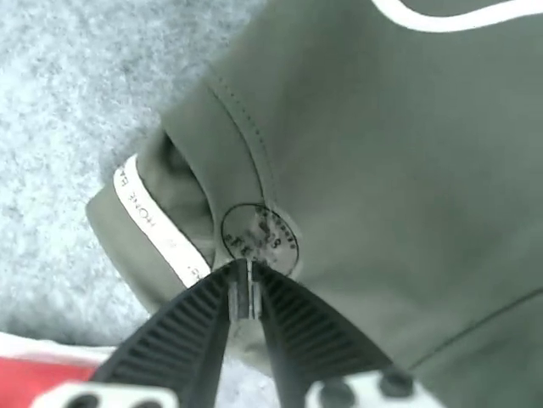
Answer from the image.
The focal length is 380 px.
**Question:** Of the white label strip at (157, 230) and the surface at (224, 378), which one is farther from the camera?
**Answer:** The surface at (224, 378)

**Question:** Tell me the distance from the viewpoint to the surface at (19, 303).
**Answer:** 16.0 centimetres

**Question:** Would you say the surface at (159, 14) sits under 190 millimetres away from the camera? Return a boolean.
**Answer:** True

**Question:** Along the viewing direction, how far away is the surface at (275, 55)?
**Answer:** 11.8 centimetres

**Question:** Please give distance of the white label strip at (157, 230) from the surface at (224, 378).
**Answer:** 8.1 centimetres

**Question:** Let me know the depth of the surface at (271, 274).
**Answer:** 12.0 centimetres

